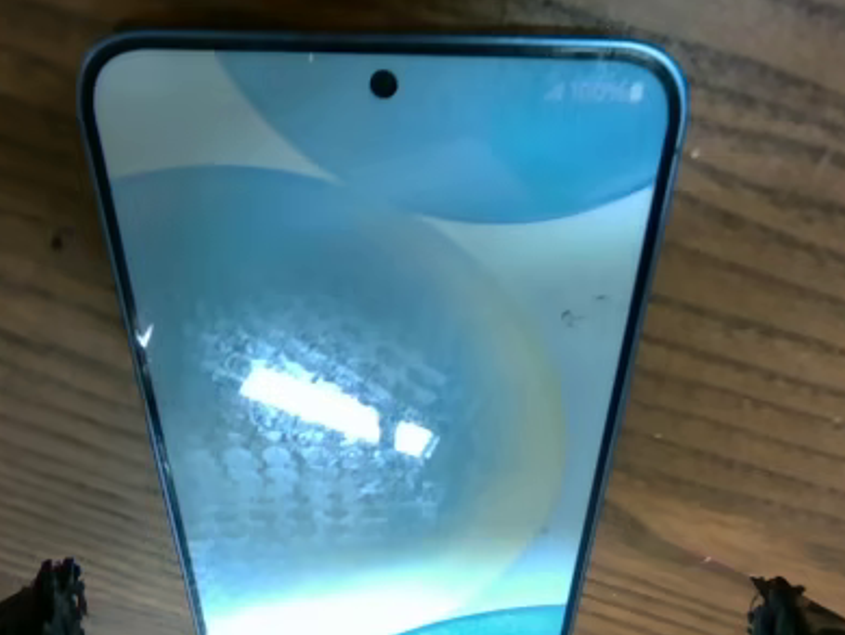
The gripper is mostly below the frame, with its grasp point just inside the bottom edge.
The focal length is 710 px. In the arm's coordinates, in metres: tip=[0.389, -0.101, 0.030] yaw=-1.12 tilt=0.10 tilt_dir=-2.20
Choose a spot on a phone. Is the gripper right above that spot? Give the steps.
Phone: at (386, 196)
Where the gripper would land: (411, 483)
Gap right in the picture ≈ -0.003 m
Gap up in the picture ≈ 0.050 m
Picture right, in the arm's axes = (cos(yaw), sin(yaw)) = (cos(-1.12), sin(-1.12)) = (0.436, -0.900)
Picture up, in the arm's axes = (-sin(yaw), cos(yaw)) = (0.900, 0.436)
Move = gap right × picture right + gap up × picture up = -0.003 × (0.436, -0.900) + 0.050 × (0.900, 0.436) = (0.044, 0.025) m
Goal = tip + move = (0.389, -0.101) + (0.044, 0.025) = (0.433, -0.076) m
Length of the move = √(0.044² + 0.025²) = 0.051 m
Lined up (within 0.02 m)? 0.051 ≥ 0.02, so no
